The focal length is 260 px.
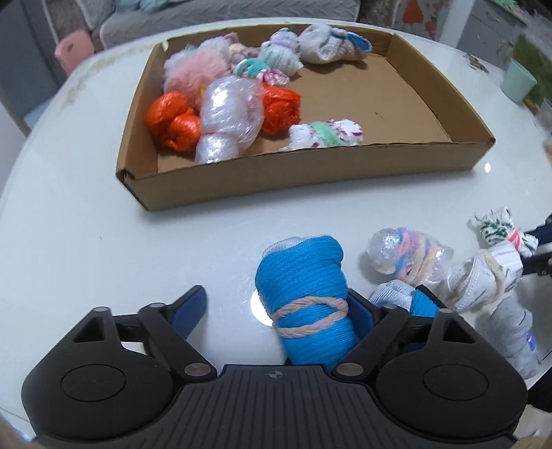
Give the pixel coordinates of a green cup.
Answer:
(519,80)

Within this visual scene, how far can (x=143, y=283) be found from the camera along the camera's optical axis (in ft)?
0.530

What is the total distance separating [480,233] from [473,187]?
0.055m

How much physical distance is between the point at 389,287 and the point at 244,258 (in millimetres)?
97

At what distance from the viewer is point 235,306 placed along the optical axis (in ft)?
0.518

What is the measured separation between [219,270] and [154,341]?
3.82 inches

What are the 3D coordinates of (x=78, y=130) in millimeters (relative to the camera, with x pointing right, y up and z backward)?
(-249, 129, -233)

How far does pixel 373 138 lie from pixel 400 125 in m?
0.047

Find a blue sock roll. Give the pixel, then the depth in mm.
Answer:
(306, 304), 119 mm

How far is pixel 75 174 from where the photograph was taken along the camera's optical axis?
0.666 ft

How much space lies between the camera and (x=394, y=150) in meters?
0.166

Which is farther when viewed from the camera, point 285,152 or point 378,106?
point 378,106

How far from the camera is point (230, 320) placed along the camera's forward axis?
0.505ft

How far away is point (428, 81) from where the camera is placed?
232 millimetres

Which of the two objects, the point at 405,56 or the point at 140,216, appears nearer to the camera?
the point at 140,216

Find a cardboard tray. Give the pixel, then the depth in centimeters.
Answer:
(310, 180), 18.7 centimeters

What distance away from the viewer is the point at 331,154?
163 mm

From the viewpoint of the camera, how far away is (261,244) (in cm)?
17.5

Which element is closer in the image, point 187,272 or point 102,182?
point 187,272

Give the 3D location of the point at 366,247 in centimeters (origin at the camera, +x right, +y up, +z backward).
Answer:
(6.6, -1.0, -17.6)
